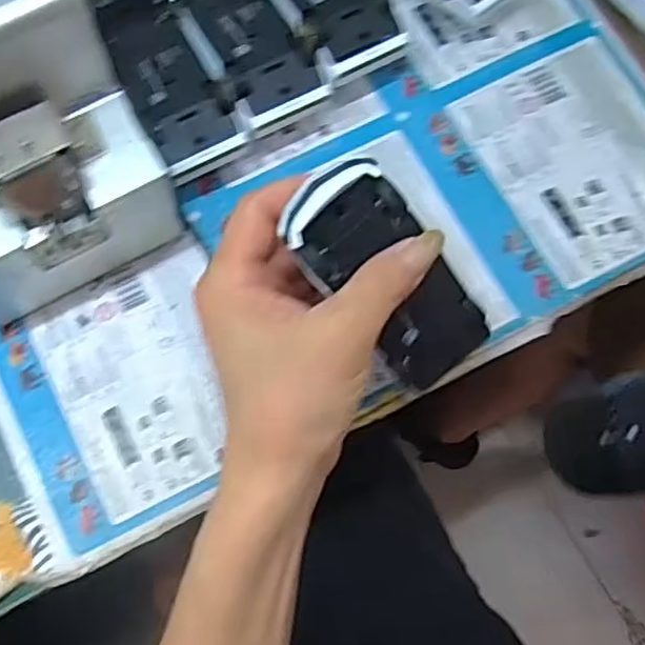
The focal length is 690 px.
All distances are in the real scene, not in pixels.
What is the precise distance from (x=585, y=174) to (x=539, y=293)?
8.0 cm

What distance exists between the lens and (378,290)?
29.4cm

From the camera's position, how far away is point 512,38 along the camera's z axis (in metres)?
0.454

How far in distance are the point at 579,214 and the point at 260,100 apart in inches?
7.77

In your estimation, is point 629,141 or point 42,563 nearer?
point 42,563

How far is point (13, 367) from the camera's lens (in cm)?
37.2

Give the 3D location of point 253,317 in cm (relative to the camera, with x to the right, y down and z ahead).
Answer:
(-3.0, -0.2, 28.8)

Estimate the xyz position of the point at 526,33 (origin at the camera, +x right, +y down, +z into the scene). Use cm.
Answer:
(12.6, -18.3, 45.5)

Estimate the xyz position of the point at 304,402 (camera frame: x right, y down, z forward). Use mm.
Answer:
(-8, 32, 279)

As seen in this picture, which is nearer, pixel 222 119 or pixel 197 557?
pixel 197 557

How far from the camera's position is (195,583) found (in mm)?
285

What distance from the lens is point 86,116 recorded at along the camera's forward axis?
325 mm

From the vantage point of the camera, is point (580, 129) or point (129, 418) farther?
point (580, 129)

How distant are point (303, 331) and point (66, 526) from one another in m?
0.180

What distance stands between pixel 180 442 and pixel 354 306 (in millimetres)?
141

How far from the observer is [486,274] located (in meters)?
0.412

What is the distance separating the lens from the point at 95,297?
0.388 m

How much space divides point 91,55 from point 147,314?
0.466 feet

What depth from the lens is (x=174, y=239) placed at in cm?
39.5

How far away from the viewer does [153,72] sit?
0.389 m

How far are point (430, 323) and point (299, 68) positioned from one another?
165 millimetres

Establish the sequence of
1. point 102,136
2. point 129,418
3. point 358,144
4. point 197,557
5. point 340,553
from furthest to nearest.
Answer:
point 340,553
point 358,144
point 129,418
point 102,136
point 197,557

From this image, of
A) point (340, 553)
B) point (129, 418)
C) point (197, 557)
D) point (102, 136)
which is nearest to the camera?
point (197, 557)
